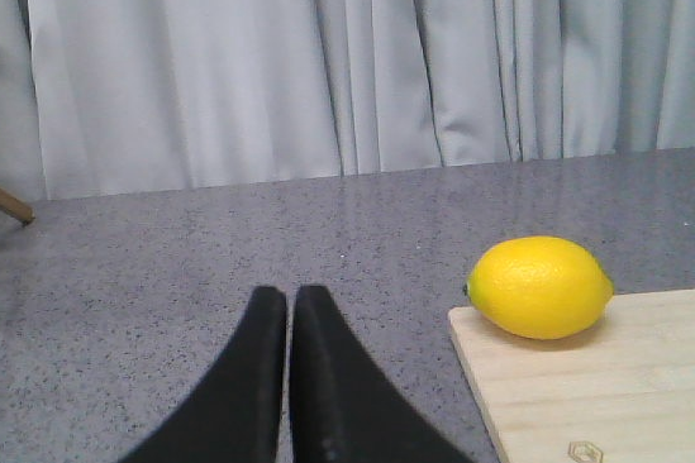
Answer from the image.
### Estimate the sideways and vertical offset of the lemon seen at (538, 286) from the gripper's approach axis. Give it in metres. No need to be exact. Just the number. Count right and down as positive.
0.16, 0.14

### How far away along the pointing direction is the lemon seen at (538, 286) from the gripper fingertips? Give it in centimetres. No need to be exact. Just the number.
23

